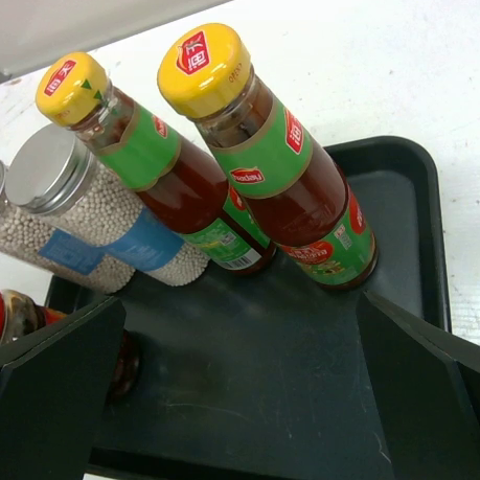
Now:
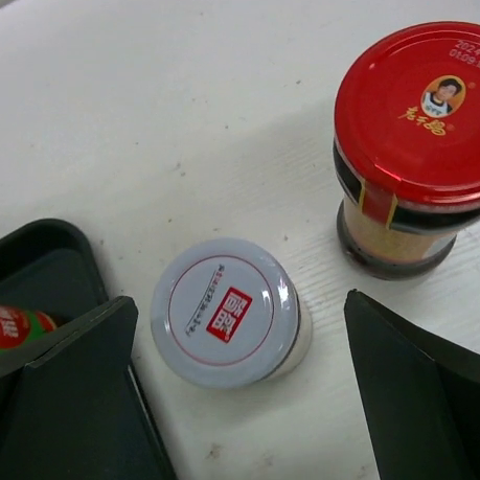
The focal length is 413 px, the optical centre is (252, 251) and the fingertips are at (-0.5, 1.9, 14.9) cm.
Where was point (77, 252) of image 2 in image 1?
[410, 180]
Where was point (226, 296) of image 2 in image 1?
out of view
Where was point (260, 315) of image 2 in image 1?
out of view
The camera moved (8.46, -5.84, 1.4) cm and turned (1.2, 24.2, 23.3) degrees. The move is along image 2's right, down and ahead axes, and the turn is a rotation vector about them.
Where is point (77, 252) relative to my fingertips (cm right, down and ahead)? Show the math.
Same point in image 1: (410, 180)
Lens distortion: small
Without the rotation = (410, 180) rotated by (-1.2, -24.2, -23.3) degrees = (196, 173)
Parallax in x = 196 - 77 = 119 px
Pixels from centre = 196 - 252 = -56 px
Depth = (focal length × move right - pixels from centre × move ahead) / parallax = (413 × 8.46 - (-56) × 1.4) / 119 = (3493.98 - (-78.4)) / 119 = 3572.38 / 119 = 30.0 cm
Right of the camera = (x - centre x) × depth / focal length = (77 - 252) × 30.0 / 413 = -12.7 cm
Down from the camera = (y - centre y) × depth / focal length = (252 - 251) × 30.0 / 413 = 0.1 cm
From the fingertips = (right, down, depth) - fingertips = (-12.7, 0.1, 30.0) - (-0.5, 1.9, 14.9) = (-12.2, -1.8, 15.1) cm
Would closing now pinch that exact spot? no
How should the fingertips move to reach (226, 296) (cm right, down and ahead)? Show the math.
Same point in image 1: out of view, so can't triangulate
Depth by eye ≈ 16.8 cm
Right of the camera = (x - centre x) × depth / focal length = (226 - 252) × 16.8 / 413 = -1.1 cm
Down from the camera = (y - centre y) × depth / focal length = (296 - 251) × 16.8 / 413 = 1.8 cm
From the fingertips = (right, down, depth) - fingertips = (-1.1, 1.8, 16.8) - (-0.5, 1.9, 14.9) = (-0.6, -0.1, 1.9) cm
Would closing now pinch that exact spot? maybe
